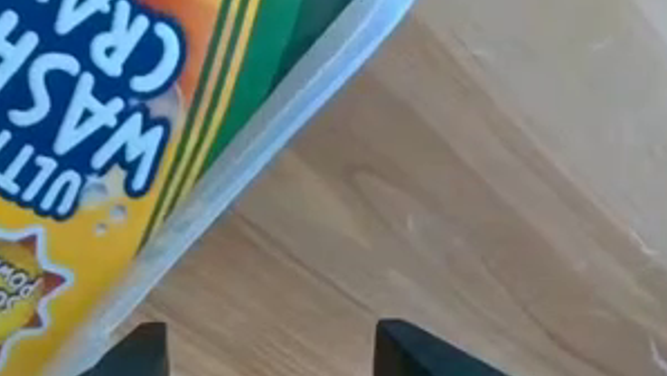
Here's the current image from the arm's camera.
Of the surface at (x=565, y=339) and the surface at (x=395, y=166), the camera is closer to the surface at (x=395, y=166).
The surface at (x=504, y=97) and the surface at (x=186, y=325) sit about 0.083m from each other.
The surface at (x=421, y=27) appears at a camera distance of 0.152m.
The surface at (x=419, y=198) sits 0.159m from the camera.
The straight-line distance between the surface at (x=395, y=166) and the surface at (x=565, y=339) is 0.068m.
